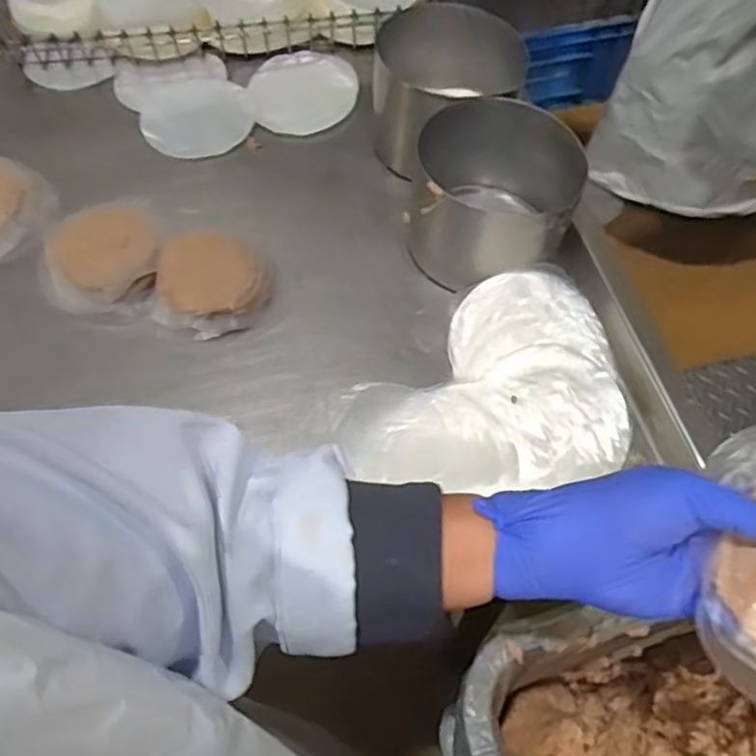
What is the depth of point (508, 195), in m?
0.547
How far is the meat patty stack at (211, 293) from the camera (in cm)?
60.9
